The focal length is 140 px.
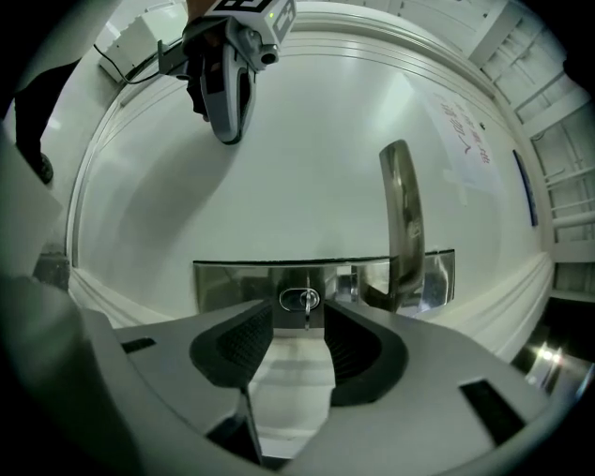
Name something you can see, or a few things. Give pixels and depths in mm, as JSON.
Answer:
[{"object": "key", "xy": [305, 304], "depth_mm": 132}]

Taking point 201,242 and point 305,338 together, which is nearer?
point 305,338

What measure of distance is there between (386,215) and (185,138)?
0.30 m

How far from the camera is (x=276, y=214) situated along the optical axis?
151 mm

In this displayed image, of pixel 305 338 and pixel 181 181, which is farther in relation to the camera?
pixel 181 181

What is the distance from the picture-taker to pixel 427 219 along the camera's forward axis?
0.14 metres

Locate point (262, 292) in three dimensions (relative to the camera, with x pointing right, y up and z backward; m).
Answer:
(-0.036, -0.056, -0.137)

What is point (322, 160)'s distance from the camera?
0.495 feet

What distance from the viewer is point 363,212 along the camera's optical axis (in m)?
0.15

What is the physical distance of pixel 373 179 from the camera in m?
0.15

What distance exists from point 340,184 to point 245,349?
16.9 centimetres

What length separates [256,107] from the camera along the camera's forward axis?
0.506 ft

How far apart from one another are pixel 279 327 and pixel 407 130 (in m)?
0.31

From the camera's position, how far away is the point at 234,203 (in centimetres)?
15.4

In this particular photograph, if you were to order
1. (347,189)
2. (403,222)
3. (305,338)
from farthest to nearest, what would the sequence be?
(347,189) > (305,338) > (403,222)

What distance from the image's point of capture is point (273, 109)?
15.3 cm

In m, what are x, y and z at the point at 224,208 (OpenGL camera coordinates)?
(-0.085, 0.034, -0.154)

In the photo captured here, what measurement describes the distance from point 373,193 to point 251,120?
185 millimetres
